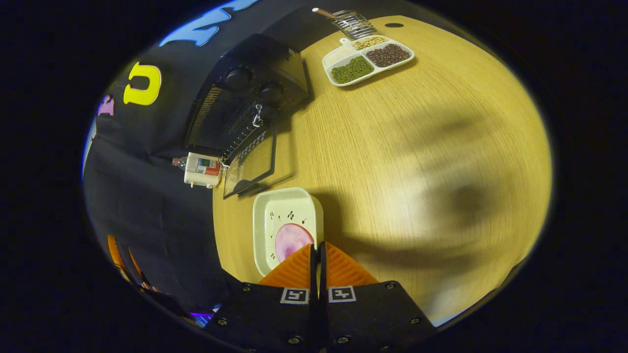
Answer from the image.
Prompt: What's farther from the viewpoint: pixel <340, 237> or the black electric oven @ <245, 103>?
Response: The black electric oven @ <245, 103>, I'd say.

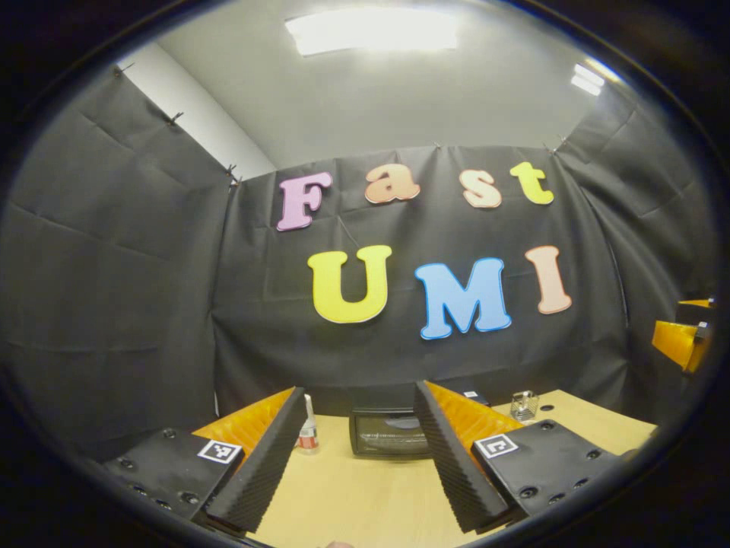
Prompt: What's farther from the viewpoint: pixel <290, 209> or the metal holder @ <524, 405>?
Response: Pixel <290, 209>, I'd say.

